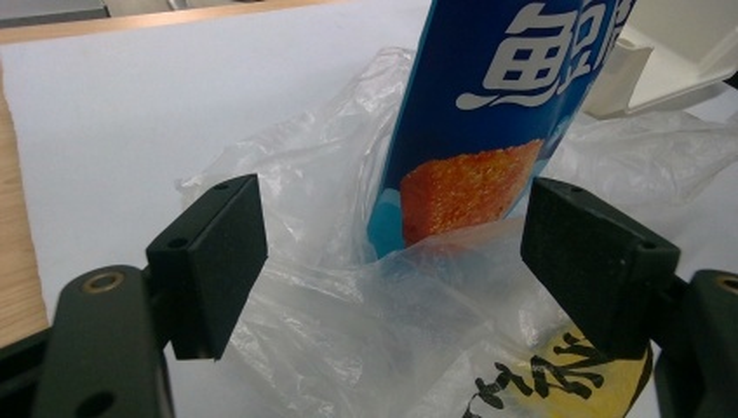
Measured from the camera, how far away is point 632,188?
321mm

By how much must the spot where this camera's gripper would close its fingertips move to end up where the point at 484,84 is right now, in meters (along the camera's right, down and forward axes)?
(0.029, -0.049, 0.016)

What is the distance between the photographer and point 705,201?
13.05 inches

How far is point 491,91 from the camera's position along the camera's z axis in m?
0.13

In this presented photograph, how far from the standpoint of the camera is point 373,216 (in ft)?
0.59

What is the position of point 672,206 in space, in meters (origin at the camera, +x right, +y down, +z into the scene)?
(0.260, -0.002, 0.317)

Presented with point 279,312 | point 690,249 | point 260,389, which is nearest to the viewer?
point 260,389

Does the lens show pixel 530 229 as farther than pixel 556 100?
No

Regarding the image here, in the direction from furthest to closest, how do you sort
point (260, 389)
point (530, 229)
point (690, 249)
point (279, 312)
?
point (690, 249) > point (279, 312) > point (260, 389) > point (530, 229)

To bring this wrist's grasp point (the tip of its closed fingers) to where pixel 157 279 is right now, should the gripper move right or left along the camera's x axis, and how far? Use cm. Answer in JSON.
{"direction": "left", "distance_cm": 5.1}

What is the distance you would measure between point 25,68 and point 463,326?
1.237ft

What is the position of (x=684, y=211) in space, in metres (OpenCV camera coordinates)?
(0.269, 0.003, 0.317)

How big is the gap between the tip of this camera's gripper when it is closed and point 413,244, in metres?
0.09

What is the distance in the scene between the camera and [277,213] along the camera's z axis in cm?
24.2

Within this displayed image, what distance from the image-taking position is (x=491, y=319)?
8.62 inches

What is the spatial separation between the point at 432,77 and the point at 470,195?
0.232ft

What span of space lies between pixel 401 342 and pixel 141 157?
0.21m

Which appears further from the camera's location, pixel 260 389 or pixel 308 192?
pixel 308 192

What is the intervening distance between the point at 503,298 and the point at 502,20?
6.43 inches

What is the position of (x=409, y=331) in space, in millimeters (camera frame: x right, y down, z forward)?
(24, 69, 209)

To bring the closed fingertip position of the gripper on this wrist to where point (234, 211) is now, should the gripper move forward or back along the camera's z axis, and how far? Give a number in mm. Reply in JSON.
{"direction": "back", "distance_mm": 24}

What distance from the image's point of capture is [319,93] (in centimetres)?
33.3

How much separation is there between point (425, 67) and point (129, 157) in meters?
0.23

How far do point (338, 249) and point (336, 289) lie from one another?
26 millimetres

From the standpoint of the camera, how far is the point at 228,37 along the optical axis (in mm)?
365

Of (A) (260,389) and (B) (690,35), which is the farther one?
(B) (690,35)

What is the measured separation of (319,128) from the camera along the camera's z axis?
29.5 cm
